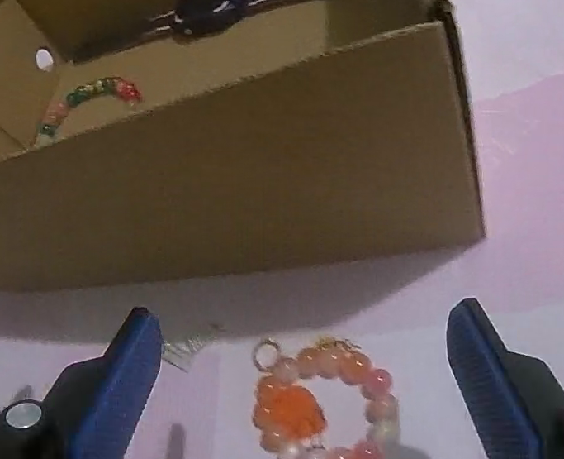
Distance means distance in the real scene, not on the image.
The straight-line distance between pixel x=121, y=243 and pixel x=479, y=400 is 14.7 centimetres.
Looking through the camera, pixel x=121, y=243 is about 19.4 centimetres away.
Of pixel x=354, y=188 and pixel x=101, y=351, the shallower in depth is pixel x=354, y=188.
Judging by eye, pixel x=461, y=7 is 23.0 centimetres from the camera.
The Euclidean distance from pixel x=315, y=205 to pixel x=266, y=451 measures 9.6 centimetres.
